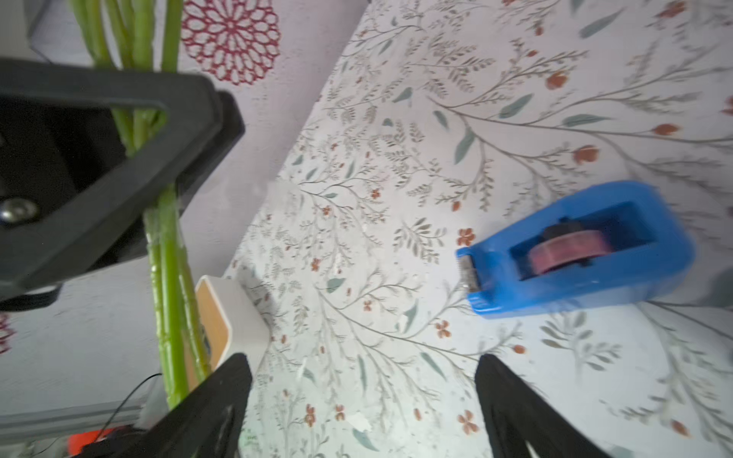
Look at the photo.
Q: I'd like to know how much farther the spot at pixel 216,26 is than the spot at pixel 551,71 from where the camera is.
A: approximately 7.8 inches
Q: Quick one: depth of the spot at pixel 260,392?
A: approximately 14.0 inches
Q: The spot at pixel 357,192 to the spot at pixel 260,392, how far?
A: approximately 11.4 inches
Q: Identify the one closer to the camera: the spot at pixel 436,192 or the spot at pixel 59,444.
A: the spot at pixel 436,192
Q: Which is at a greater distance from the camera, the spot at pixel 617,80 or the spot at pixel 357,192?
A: the spot at pixel 357,192
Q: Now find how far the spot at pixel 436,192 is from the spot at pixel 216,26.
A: approximately 18.0 inches
